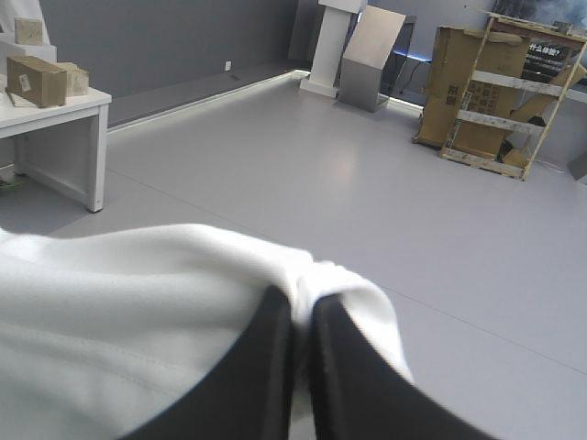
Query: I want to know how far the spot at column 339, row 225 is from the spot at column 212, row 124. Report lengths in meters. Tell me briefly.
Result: ~1.65 meters
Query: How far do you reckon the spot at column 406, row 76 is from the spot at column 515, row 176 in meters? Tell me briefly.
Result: My estimate is 2.01 meters.
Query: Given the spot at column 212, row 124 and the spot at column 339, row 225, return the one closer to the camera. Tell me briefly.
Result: Closer: the spot at column 339, row 225
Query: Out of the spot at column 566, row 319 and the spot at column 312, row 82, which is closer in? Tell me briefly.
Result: I'd say the spot at column 566, row 319.
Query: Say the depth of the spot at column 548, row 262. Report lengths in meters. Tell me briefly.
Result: Around 2.90 meters.
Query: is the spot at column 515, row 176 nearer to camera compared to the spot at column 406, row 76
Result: yes
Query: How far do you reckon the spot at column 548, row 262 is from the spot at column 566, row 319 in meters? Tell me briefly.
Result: 0.59 meters
